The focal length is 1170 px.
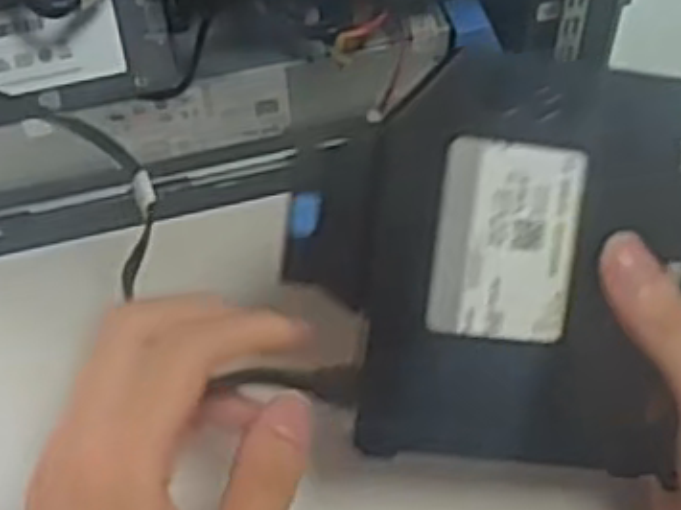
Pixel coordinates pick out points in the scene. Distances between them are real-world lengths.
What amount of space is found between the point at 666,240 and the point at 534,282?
4.7 cm

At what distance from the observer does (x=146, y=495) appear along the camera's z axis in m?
0.329

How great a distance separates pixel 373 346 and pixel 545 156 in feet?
0.276

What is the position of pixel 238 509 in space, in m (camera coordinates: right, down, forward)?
(-0.030, 0.075, 0.345)

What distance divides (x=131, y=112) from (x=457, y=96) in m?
0.157

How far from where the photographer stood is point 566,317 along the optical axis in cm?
39.0

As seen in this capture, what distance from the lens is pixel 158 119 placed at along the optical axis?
1.565 ft

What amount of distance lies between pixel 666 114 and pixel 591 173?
1.26 inches

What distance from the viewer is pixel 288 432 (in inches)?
14.43

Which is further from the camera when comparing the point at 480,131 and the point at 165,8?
the point at 165,8

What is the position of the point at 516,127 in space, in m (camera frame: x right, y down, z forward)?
(0.058, -0.042, 0.381)

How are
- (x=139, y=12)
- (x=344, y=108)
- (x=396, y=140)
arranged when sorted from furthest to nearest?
(x=344, y=108) → (x=139, y=12) → (x=396, y=140)

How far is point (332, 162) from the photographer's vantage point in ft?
1.250

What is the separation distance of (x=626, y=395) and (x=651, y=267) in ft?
0.148

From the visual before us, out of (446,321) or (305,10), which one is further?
(305,10)

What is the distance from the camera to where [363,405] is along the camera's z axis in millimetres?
381

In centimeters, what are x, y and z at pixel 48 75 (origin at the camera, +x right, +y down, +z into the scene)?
(-11.0, -6.8, 43.8)

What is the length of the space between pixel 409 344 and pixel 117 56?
162mm

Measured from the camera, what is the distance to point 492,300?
0.386 meters

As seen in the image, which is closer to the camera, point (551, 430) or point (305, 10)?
point (551, 430)

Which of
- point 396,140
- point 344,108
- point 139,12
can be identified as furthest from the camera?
point 344,108

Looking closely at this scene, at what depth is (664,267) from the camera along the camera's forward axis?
38.9 cm

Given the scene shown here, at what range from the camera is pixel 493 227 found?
1.257 feet
